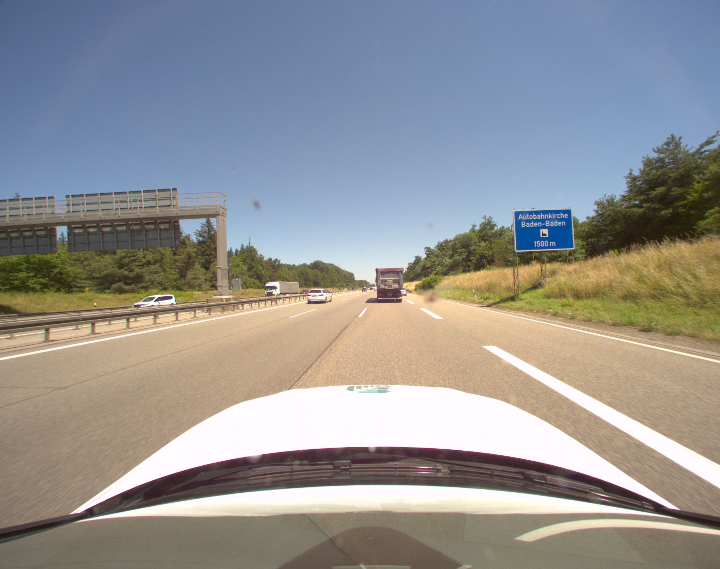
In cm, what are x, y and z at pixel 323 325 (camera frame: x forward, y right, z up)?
(1133, -175, -175)

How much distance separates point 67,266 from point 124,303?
521 inches

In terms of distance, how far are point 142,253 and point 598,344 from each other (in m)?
67.5

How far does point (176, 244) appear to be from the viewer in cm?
2117

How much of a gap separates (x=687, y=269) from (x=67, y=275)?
62571mm

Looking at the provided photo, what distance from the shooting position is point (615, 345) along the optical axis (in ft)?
21.4

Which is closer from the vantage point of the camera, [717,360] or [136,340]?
[717,360]

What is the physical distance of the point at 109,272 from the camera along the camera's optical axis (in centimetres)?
4040

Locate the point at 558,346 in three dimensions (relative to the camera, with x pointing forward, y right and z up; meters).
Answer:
(6.48, 4.66, -1.52)

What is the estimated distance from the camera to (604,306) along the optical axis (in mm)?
11123

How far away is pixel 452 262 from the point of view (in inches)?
2690

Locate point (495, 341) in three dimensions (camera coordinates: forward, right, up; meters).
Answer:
(7.27, 3.53, -1.56)

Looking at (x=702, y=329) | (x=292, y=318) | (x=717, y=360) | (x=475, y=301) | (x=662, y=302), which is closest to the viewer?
(x=717, y=360)

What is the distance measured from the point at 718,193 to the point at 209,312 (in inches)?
1634

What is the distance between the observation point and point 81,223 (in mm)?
20576

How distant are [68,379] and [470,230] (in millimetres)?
77589

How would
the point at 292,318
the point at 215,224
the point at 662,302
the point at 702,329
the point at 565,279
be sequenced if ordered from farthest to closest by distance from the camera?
the point at 215,224 → the point at 565,279 → the point at 292,318 → the point at 662,302 → the point at 702,329

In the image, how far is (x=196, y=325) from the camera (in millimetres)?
12023

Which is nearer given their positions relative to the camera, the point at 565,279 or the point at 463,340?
the point at 463,340

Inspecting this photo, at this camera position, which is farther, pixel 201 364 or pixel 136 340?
pixel 136 340

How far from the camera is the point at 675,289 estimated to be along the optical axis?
9288mm

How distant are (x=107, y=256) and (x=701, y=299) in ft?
215

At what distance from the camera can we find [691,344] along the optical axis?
6.38 metres
